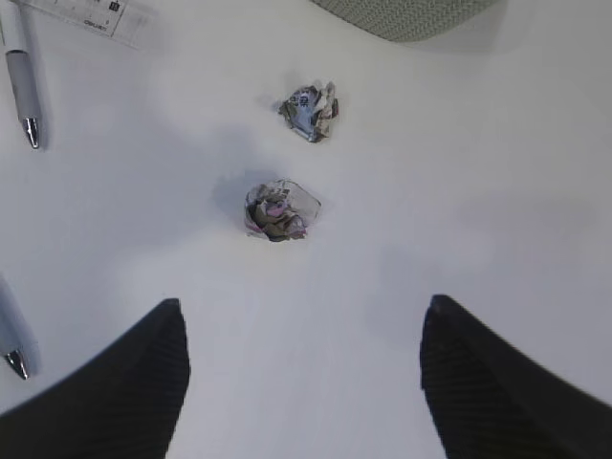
What advance is still needed to bring the fingertips level with the ruler? Reply in plain English. Answer: In the pointing direction, the distance still to close between the jaws and the ruler is 22.3cm.
Could you tell me the side and height adjustment to line the gripper up with the ruler? Reply in plain English. Answer: To center the ruler on the tool axis, the gripper moves 11.0cm to the left and 6.0cm up.
